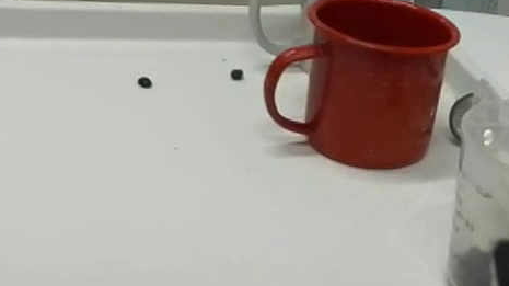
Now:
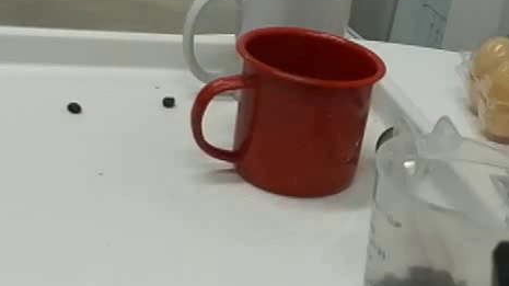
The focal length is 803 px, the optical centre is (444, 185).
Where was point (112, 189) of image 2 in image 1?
[187, 163]
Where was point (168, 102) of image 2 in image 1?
[236, 75]
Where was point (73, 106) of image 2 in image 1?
[144, 80]
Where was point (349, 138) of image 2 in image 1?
[424, 107]
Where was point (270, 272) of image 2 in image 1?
[351, 246]
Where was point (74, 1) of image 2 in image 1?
out of view
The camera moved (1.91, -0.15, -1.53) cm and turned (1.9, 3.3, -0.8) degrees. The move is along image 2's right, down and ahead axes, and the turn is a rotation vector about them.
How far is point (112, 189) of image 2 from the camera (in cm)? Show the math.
Match in image 1: (187, 163)
Lens distortion: small
Without the rotation = (187, 163) rotated by (-1.9, -3.3, 0.8) degrees = (135, 185)
Parallax in x = 135 − 112 = 23 px
Pixels from centre = 135 − 444 = -309 px
Depth = (focal length × move right − pixels from centre × move ahead) ÷ parallax = (803 × 1.91 − (-309) × (-1.53)) ÷ 23 = (1533.73 − 472.77) ÷ 23 = 1060.96 ÷ 23 = 46.1 cm
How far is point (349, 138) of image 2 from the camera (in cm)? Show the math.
Match in image 1: (424, 107)
Lens distortion: small
Without the rotation = (424, 107) rotated by (-1.9, -3.3, 0.8) degrees = (379, 133)
Parallax in x = 379 − 349 = 30 px
Pixels from centre = 379 − 444 = -65 px
Depth = (focal length × move right − pixels from centre × move ahead) ÷ parallax = (803 × 1.91 − (-65) × (-1.53)) ÷ 30 = (1533.73 − 99.45) ÷ 30 = 1434.28 ÷ 30 = 47.8 cm
